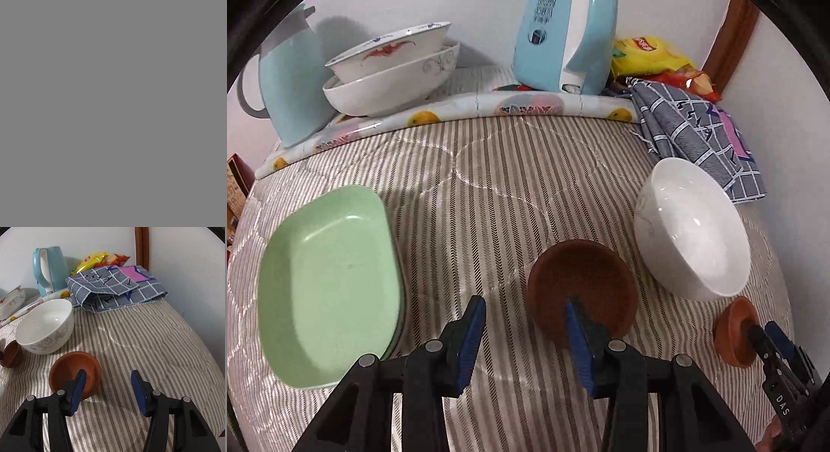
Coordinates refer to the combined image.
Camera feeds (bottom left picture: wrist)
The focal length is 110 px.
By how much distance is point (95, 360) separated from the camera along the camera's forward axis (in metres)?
0.13

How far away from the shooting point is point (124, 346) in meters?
0.18

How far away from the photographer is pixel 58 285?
31.8 cm

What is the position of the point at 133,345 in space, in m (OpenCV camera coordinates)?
(0.036, 0.011, 0.182)

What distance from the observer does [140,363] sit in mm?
159

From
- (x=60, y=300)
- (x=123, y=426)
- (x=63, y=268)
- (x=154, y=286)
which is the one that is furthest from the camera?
(x=63, y=268)

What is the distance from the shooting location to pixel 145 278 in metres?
0.28

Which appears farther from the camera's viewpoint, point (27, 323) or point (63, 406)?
point (27, 323)

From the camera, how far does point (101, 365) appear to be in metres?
0.16

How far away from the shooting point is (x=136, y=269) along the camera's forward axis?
0.29m

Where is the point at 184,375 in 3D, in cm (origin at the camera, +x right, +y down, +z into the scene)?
(12.0, 5.7, 13.8)

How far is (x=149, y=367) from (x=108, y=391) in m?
0.07

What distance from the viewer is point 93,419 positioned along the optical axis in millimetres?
106

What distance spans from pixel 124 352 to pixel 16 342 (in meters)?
0.23

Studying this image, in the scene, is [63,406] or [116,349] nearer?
[63,406]

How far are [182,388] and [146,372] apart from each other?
67mm

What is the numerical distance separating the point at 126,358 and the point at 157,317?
0.13 metres
